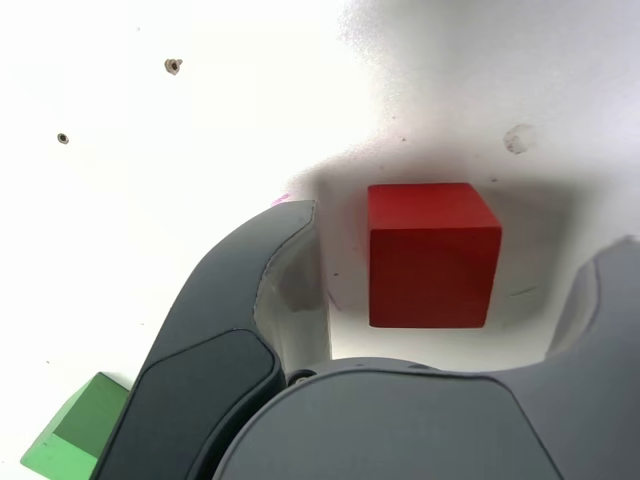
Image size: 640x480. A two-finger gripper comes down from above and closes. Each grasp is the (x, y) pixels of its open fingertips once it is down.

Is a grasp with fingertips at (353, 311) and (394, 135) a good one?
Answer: Yes

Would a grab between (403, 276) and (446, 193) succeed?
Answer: No

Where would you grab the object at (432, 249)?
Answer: [[327, 268], [506, 272]]

